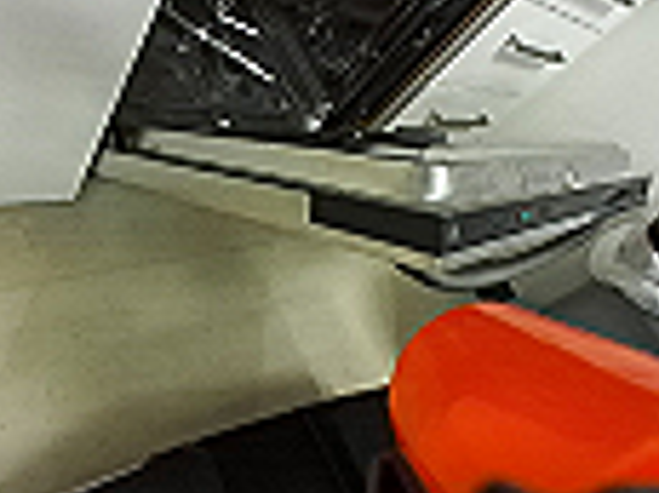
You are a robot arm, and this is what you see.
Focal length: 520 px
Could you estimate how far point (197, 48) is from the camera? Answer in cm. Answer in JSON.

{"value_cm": 116.0}

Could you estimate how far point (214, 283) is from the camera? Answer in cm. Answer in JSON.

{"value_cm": 108.1}

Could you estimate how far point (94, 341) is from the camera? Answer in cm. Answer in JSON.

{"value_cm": 89.1}

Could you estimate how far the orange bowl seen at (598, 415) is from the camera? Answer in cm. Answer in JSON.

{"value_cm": 10.0}

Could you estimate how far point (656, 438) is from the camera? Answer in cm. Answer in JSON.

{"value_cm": 9.1}

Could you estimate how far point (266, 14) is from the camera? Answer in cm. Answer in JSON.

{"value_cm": 129.5}

